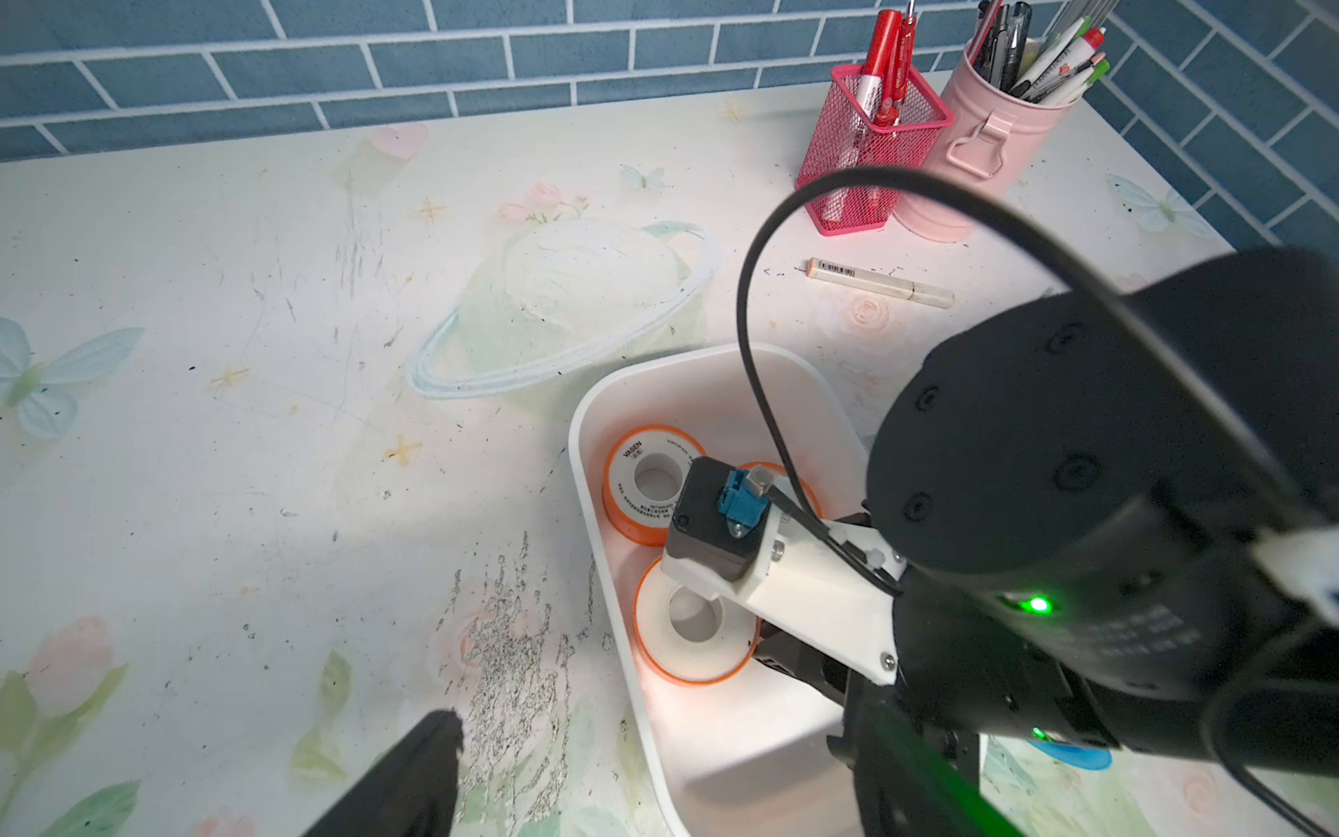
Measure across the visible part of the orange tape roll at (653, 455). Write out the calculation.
True span: about 7.2 cm
Opposite edges: (621, 533), (668, 426)
Span in pixels = sqrt((668 - 621)^2 + (533 - 426)^2) = 117 px
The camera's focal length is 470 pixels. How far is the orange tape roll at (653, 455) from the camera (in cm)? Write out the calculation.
Depth = focal length * true span / span in pixels = 470 * 7.2 / 117 = 28.9 cm
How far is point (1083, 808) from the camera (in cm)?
27.0
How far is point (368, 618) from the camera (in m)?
0.278
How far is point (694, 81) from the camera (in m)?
0.529
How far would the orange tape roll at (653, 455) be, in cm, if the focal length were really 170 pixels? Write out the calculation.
Depth = focal length * true span / span in pixels = 170 * 7.2 / 117 = 10.5 cm
